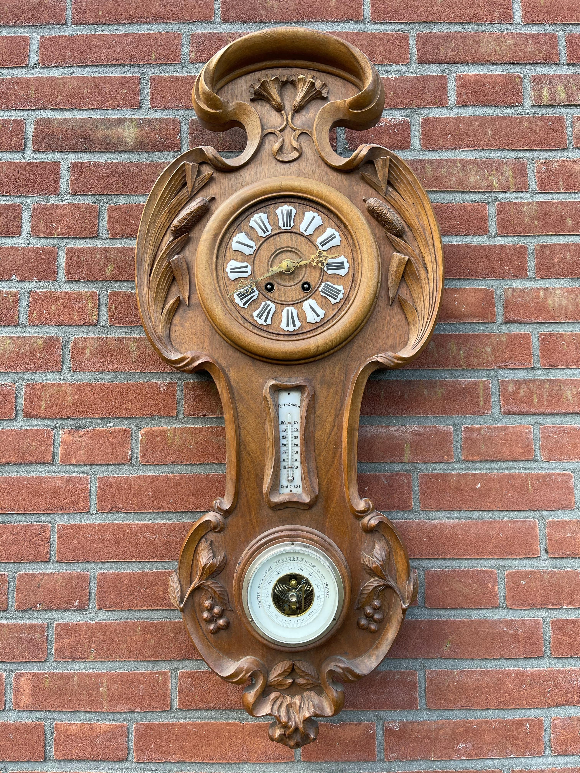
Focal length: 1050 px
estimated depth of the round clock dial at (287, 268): 136 cm
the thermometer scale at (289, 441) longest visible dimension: 13 cm
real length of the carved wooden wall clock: 92 cm
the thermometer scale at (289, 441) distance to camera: 135 cm
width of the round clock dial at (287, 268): 24 cm
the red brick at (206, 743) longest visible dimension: 21 cm
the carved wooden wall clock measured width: 33 cm
